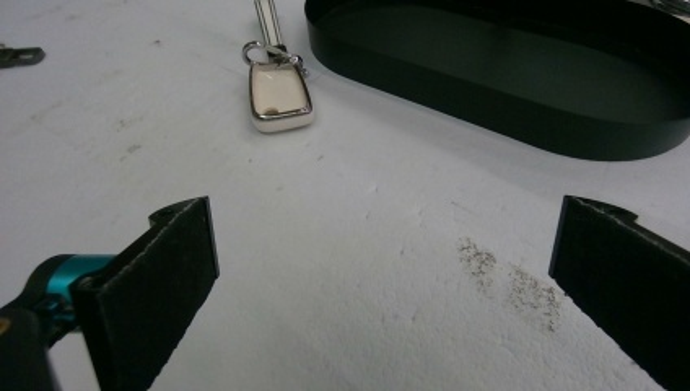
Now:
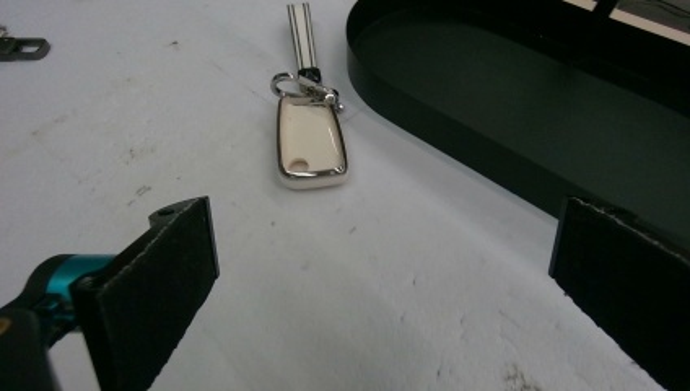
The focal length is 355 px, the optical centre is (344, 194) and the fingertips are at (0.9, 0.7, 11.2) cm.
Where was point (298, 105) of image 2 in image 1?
[267, 70]
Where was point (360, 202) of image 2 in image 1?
[326, 137]
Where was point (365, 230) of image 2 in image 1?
[331, 156]
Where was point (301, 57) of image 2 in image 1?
[268, 36]
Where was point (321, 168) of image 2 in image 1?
[289, 109]
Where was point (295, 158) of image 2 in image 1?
[267, 108]
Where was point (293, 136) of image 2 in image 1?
[264, 92]
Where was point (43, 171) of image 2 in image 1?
[42, 144]
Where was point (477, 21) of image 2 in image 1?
[421, 2]
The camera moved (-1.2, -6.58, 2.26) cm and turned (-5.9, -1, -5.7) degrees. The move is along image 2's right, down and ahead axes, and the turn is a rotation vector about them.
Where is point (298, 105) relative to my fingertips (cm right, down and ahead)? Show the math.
Match in image 1: (267, 70)
Lens distortion: small
Without the rotation = (267, 70) rotated by (5.9, 1, 5.7) degrees = (285, 21)
Parallax in y = 21 - 105 = -84 px
Pixels from centre = 21 - 194 = -173 px
Depth = (focal length * move down - pixels from centre * move ahead) / parallax = (355 * (-6.58) - (-173) * 2.26) / (-84) = (-2335.9 - (-390.98)) / (-84) = -1944.92 / (-84) = 23.2 cm
Right of the camera = (x - centre x) * depth / focal length = (298 - 344) * 23.2 / 355 = -3.0 cm
Down from the camera = (y - centre y) * depth / focal length = (105 - 194) * 23.2 / 355 = -5.8 cm
From the fingertips = (right, down, depth) - fingertips = (-3.0, -5.8, 23.2) - (0.9, 0.7, 11.2) = (-3.9, -6.5, 12.0) cm
If I closed now, would that point be between the fingertips? no
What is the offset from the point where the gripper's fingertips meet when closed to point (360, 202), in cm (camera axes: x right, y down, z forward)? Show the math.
Match in image 1: (326, 137)
Lens distortion: small
Without the rotation = (326, 137) rotated by (5.9, 1, 5.7) degrees = (340, 98)
Parallax in y = 98 - 202 = -104 px
Pixels from centre = 98 - 194 = -96 px
Depth = (focal length * move down - pixels from centre * move ahead) / parallax = (355 * (-6.58) - (-96) * 2.26) / (-104) = (-2335.9 - (-216.96)) / (-104) = -2118.94 / (-104) = 20.4 cm
Right of the camera = (x - centre x) * depth / focal length = (360 - 344) * 20.4 / 355 = 0.9 cm
Down from the camera = (y - centre y) * depth / focal length = (202 - 194) * 20.4 / 355 = 0.5 cm
From the fingertips = (right, down, depth) - fingertips = (0.9, 0.5, 20.4) - (0.9, 0.7, 11.2) = (0.0, -0.2, 9.2) cm
If I closed now, would that point be between the fingertips? no
